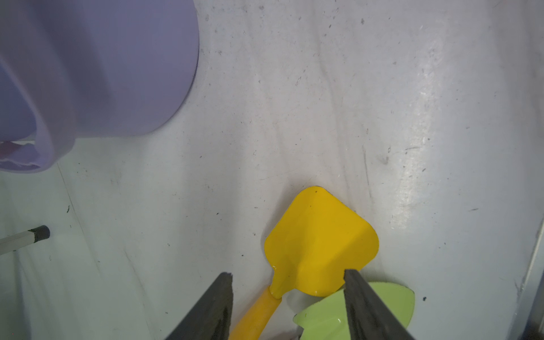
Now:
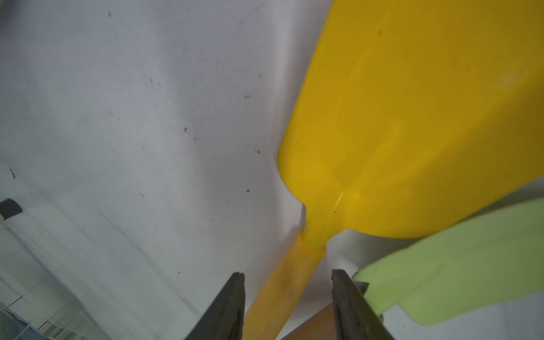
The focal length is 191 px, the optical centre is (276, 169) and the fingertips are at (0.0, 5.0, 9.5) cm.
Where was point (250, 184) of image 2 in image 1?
[244, 251]
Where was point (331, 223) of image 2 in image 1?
[286, 282]
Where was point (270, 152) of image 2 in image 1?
[260, 236]
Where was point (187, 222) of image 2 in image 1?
[192, 269]
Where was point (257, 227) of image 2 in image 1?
[242, 281]
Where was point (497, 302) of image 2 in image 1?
out of view
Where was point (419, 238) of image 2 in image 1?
[326, 296]
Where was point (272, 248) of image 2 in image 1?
[248, 297]
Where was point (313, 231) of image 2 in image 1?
[275, 286]
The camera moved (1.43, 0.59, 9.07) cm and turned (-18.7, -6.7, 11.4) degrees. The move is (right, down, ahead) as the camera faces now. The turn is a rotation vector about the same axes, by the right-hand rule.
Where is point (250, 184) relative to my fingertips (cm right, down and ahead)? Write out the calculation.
In image 1: (244, 251)
Lens distortion: small, but non-square pixels can throw off triangulation
Depth ≈ 9.9 cm
Right of the camera = (x - centre x) * depth / focal length = (250 - 276) * 9.9 / 191 = -1.3 cm
Down from the camera = (y - centre y) * depth / focal length = (184 - 169) * 9.9 / 191 = 0.8 cm
From the fingertips = (right, down, depth) - fingertips = (-1.3, 0.8, 9.9) - (0.0, 5.0, 9.5) = (-1.3, -4.2, 0.4) cm
Would the fingertips close on that exact spot? no
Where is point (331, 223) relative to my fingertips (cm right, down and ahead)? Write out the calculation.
In image 1: (286, 282)
Lens distortion: small, but non-square pixels can throw off triangulation
Depth ≈ 8.4 cm
Right of the camera ≈ 2.4 cm
Down from the camera ≈ 2.2 cm
From the fingertips = (right, down, depth) - fingertips = (2.4, 2.2, 8.4) - (0.0, 5.0, 9.5) = (2.4, -2.8, -1.1) cm
Would the fingertips close on that exact spot? no
